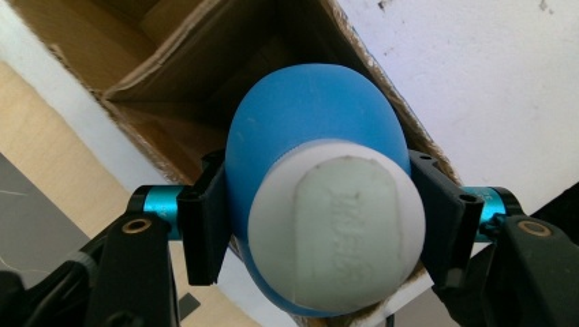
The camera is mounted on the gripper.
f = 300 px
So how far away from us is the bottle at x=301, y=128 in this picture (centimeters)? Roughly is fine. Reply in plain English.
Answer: Looking through the camera, the bottle at x=301, y=128 is about 8 cm away.
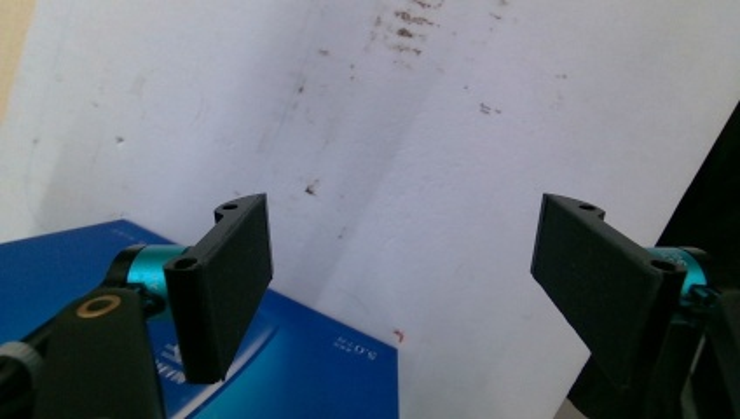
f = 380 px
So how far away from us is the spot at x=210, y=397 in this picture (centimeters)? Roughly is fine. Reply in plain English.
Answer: Looking through the camera, the spot at x=210, y=397 is about 19 cm away.
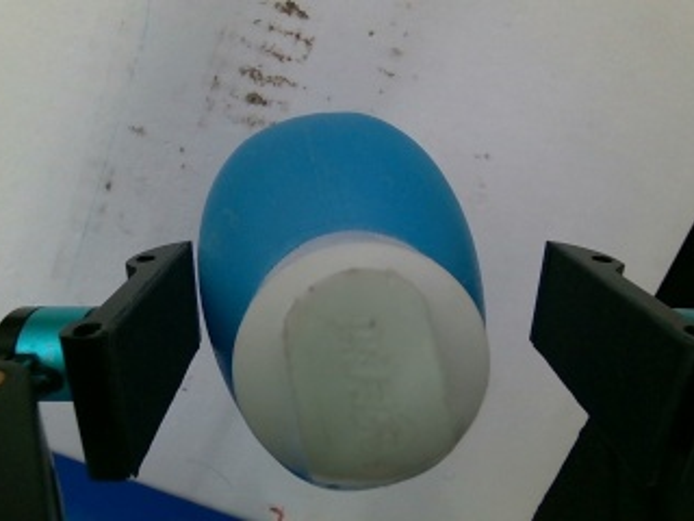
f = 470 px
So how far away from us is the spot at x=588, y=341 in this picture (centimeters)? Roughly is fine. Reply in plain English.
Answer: Looking through the camera, the spot at x=588, y=341 is about 9 cm away.
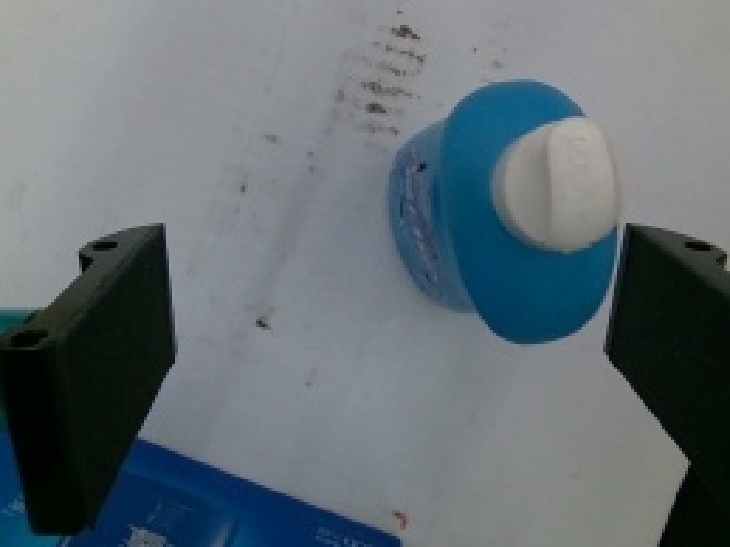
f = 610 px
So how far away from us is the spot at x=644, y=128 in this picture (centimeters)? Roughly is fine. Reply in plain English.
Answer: Looking through the camera, the spot at x=644, y=128 is about 35 cm away.
